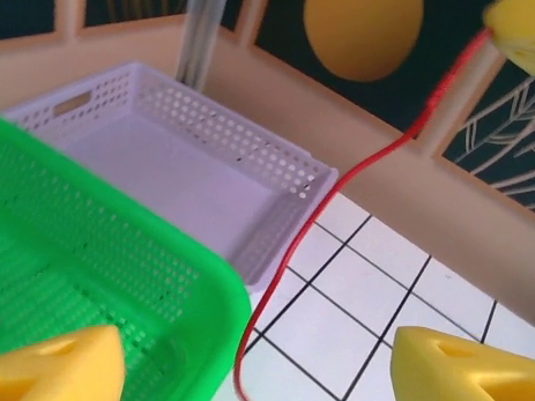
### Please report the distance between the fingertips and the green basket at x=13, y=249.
The green basket at x=13, y=249 is 43.3 cm away.

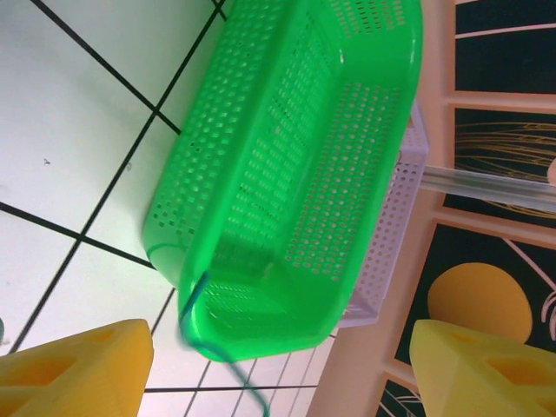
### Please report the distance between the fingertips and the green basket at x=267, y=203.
The green basket at x=267, y=203 is 28.7 cm away.

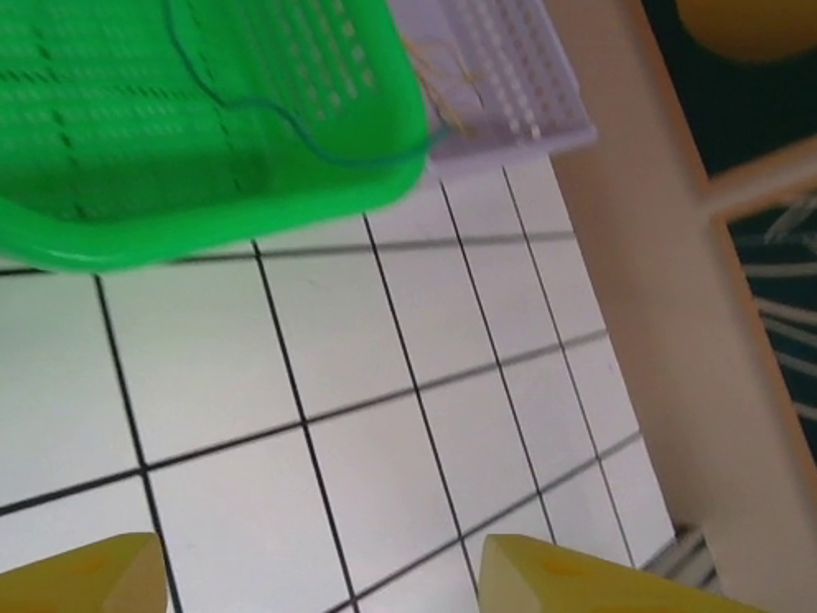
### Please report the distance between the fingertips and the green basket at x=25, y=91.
The green basket at x=25, y=91 is 29.8 cm away.

